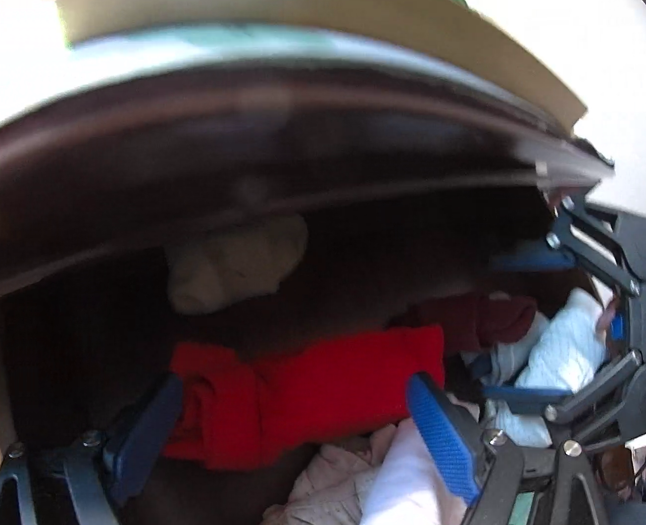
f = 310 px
Operator: Compute the depth of the spot at 442,431 in camera coordinates.
A: 16.6cm
B: 7.9cm
Robot: B
Operator: Compute the depth of the spot at 176,397 in camera coordinates.
A: 17.5cm
B: 9.8cm
Robot: B
Operator: Compute the depth of the spot at 503,457 in camera coordinates.
A: 1.3cm
B: 2.7cm
C: 0.6cm
D: 5.6cm
Robot: D
Operator: Compute the depth of the spot at 448,464 in camera coordinates.
A: 6.8cm
B: 3.4cm
C: 13.6cm
Robot: A
Operator: Compute the depth of the spot at 114,427 in camera coordinates.
A: 4.2cm
B: 6.2cm
Robot: B
